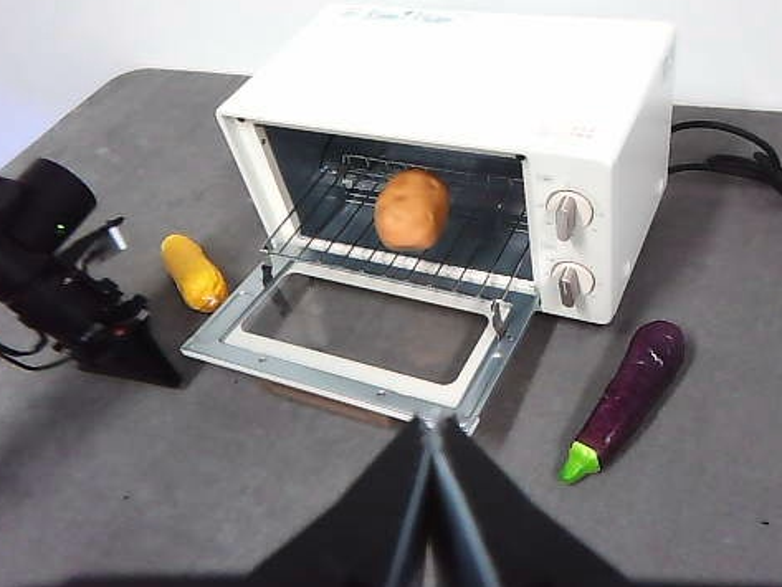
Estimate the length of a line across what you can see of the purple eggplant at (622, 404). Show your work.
True size ≈ 3.8 cm
Edge pixels: (604, 394), (645, 418)
Size in pixels = sqrt((645 - 604)^2 + (418 - 394)^2) = 48 px
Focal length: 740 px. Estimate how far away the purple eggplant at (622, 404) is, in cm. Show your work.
Distance from the camera = focal length * true size / size in pixels = 740 * 3.8 / 48 = 58.6 cm
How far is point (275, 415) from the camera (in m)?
0.67
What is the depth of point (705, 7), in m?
0.82
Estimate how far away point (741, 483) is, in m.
0.56
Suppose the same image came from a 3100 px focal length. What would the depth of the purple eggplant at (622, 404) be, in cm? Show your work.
Distance from the camera = focal length * true size / size in pixels = 3100 * 3.8 / 48 = 245.4 cm
